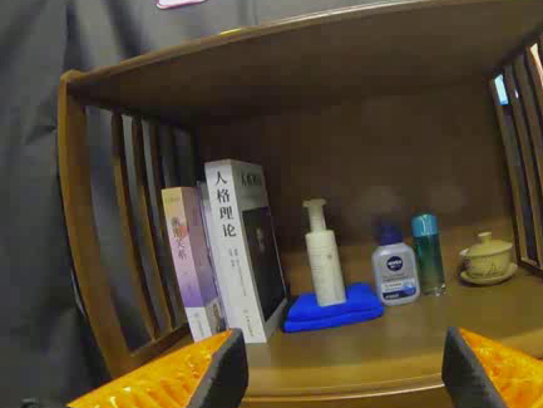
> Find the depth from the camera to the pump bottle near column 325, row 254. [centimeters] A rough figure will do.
Close to 58 cm.
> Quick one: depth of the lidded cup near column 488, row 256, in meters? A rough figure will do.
About 0.53 m.
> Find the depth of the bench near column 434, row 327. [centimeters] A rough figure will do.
Around 44 cm.
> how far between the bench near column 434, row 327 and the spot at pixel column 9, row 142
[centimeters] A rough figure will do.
Looks like 103 cm.
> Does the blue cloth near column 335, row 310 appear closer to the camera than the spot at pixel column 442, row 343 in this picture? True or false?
false
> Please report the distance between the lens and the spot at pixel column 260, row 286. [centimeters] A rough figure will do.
Looks like 53 cm.
